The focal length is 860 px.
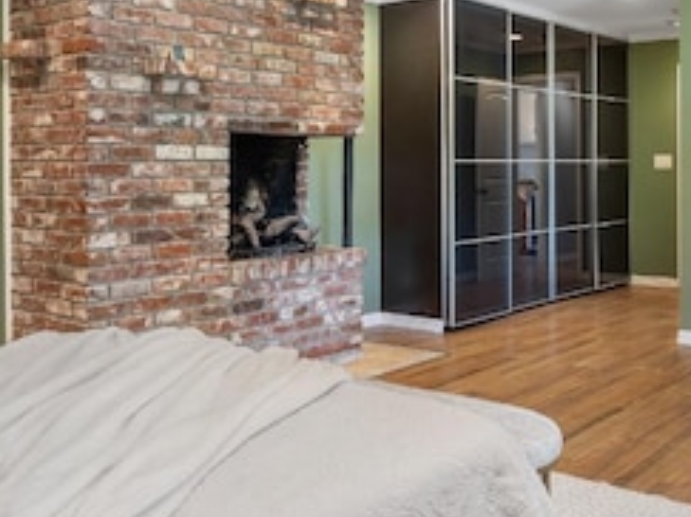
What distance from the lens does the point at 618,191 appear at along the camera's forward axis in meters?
7.41

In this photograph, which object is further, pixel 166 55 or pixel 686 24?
pixel 686 24

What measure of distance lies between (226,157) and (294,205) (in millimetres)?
812

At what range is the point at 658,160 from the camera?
7398mm

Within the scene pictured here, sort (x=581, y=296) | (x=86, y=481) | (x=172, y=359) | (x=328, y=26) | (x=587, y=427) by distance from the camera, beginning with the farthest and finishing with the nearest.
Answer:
(x=581, y=296) > (x=328, y=26) > (x=587, y=427) > (x=172, y=359) > (x=86, y=481)

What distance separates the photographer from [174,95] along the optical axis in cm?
396

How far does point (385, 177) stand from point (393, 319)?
0.99 m

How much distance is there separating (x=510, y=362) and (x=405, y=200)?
1522mm

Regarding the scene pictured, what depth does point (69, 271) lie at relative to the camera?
3817 millimetres

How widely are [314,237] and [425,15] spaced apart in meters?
1.84

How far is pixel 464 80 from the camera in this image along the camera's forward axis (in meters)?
5.75

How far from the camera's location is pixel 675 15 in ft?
21.1

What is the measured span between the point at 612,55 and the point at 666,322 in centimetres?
262

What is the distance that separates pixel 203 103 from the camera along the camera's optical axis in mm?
4083

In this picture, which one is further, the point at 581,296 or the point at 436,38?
the point at 581,296

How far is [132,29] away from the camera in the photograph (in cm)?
378

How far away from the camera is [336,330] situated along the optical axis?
4837mm

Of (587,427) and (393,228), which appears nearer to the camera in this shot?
(587,427)

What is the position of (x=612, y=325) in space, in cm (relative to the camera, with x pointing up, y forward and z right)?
(-45, 578, 184)

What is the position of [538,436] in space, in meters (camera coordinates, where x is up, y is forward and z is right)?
(-0.37, 1.81, 0.41)

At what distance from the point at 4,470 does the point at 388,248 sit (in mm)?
4687

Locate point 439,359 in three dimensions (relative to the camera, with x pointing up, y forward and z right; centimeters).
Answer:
(-56, 493, 55)

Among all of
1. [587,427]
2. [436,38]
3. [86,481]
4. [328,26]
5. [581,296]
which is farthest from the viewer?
[581,296]
